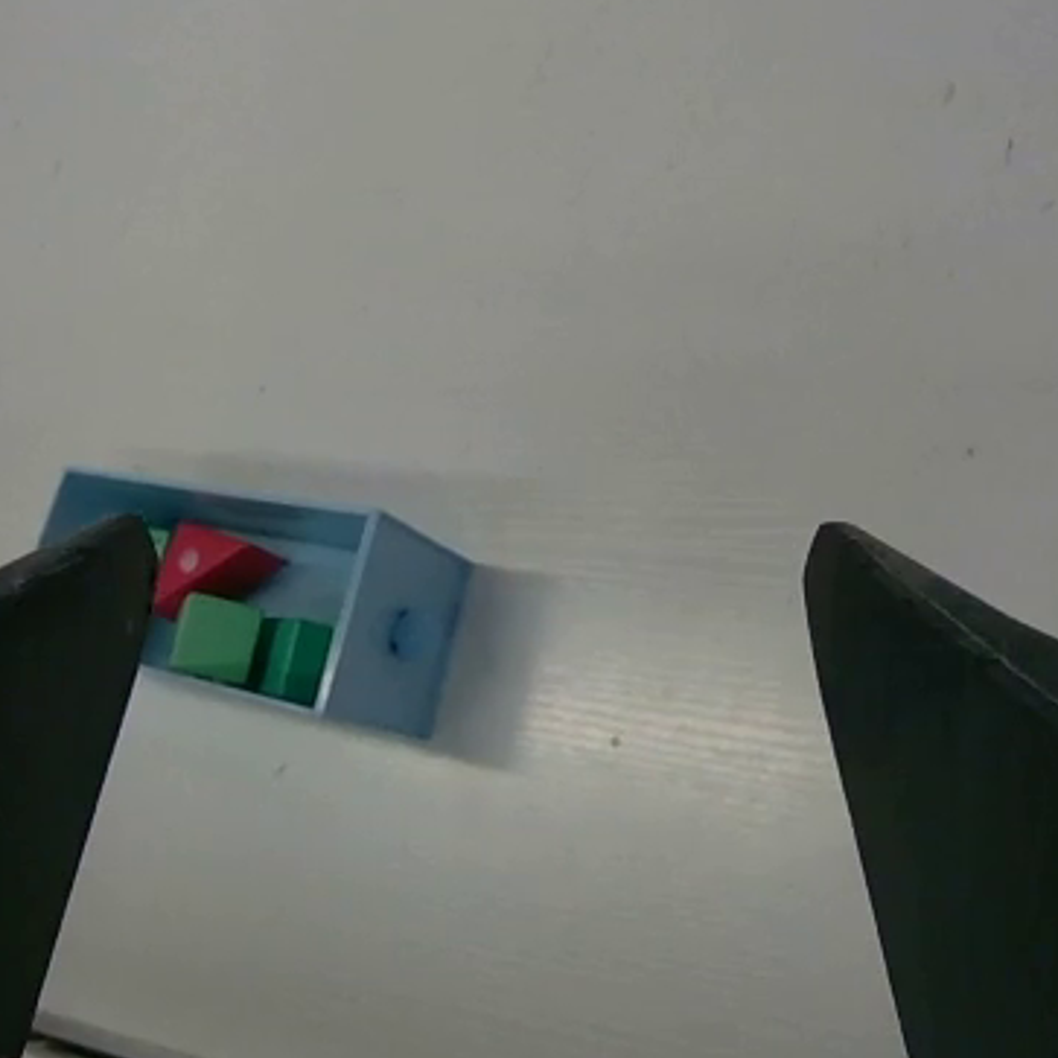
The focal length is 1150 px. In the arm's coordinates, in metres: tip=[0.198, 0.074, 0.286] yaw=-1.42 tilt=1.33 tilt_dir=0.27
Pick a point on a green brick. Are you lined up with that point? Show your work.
Green brick: pixel (295, 648)
Where the gripper would land if it went straight down: (872, 777)
Offset right in the picture ~ -0.197 m
Offset up in the picture ~ 0.049 m
Picture right, in the arm's axes = (cos(yaw), sin(yaw)) = (cos(-1.42), sin(-1.42)) = (0.150, -0.989)
Picture up, in the arm's axes = (-sin(yaw), cos(yaw)) = (0.989, 0.150)
Move = offset right * picture right + offset up * picture up = -0.197 * (0.150, -0.989) + 0.049 * (0.989, 0.150) = (0.019, 0.202) m
Target = tip + move = (0.198, 0.074) + (0.019, 0.202) = (0.217, 0.276) m
Length of the move = sqrt(0.019**2 + 0.202**2) = 0.203 m
Lined up (within 0.02 m)? 0.203 >= 0.02, so no
